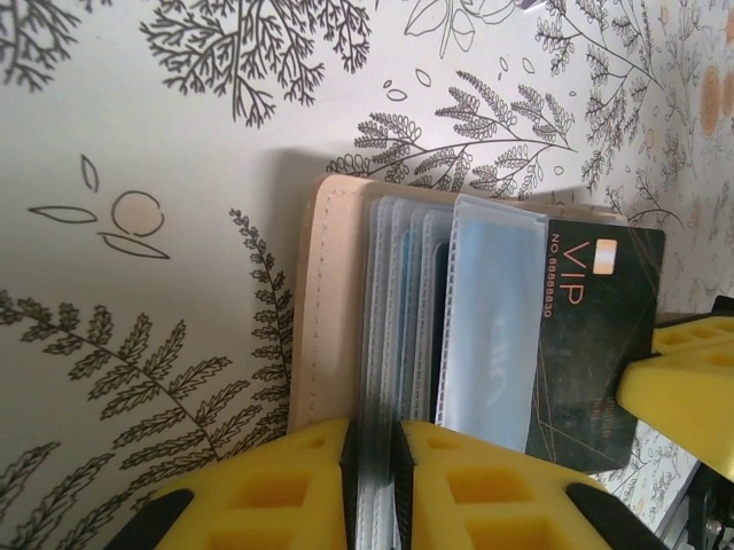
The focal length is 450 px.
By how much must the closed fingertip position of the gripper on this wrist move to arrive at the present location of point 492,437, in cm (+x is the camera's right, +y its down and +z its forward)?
(2.9, 0.6, 1.7)

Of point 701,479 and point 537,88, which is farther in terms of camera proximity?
point 701,479

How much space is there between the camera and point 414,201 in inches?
3.56

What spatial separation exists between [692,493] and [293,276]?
38.4 centimetres

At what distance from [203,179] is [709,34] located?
0.299 m

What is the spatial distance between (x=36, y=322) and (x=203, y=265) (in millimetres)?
25

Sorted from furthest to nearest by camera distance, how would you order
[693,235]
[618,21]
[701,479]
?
[701,479] > [693,235] > [618,21]

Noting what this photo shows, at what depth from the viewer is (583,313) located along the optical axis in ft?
0.447

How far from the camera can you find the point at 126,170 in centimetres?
6.8

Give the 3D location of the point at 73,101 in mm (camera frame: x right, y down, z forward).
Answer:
(-42, -25, 63)

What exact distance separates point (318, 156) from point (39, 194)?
0.155 ft

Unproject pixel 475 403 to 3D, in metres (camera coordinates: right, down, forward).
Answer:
(0.024, 0.030, 0.103)

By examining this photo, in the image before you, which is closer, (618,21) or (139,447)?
(139,447)

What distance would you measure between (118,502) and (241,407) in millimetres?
24

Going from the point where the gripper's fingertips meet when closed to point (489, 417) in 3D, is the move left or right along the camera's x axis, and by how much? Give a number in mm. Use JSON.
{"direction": "right", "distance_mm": 27}

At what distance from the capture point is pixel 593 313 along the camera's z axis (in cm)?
13.9

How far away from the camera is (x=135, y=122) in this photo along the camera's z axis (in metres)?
0.068

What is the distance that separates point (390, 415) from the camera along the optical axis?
91 mm

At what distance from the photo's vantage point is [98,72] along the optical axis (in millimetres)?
64

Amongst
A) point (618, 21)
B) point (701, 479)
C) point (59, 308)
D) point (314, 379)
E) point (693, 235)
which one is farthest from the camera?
point (701, 479)

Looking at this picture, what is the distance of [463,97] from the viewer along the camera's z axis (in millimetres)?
117

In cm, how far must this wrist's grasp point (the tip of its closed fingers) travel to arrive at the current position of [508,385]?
4.0

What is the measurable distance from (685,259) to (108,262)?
0.972ft

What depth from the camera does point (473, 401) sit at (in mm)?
102

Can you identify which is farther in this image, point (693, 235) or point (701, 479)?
point (701, 479)

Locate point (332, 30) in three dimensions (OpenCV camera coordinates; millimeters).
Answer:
(-8, -49, 89)

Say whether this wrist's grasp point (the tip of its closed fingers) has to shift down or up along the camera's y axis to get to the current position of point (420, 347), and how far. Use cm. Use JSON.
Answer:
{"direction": "up", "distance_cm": 2.0}
